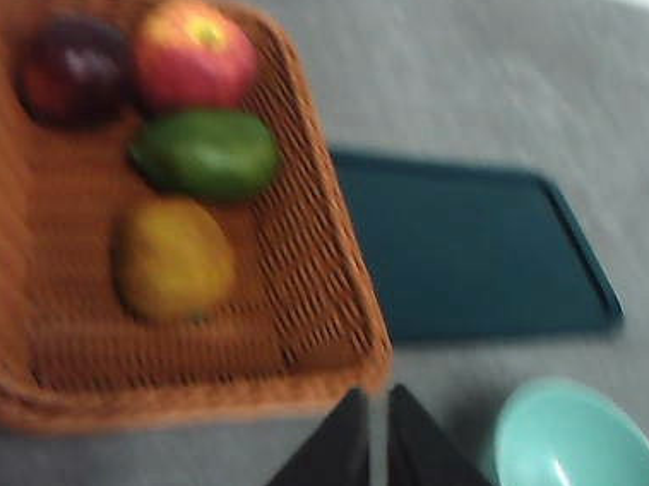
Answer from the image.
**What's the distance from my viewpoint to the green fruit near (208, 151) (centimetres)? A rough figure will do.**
Approximately 43 cm.

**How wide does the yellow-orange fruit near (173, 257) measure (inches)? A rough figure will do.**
Roughly 2 in.

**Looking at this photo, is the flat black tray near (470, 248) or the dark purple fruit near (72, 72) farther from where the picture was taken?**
The flat black tray is farther.

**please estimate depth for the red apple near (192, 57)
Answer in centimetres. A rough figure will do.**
It's about 44 cm away.

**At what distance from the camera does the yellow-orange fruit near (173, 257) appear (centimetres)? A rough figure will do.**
About 38 cm from the camera.

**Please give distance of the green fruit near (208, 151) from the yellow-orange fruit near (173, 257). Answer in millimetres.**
I get 77 mm.

